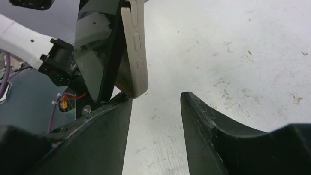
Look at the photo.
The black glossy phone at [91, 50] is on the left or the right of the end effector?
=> left
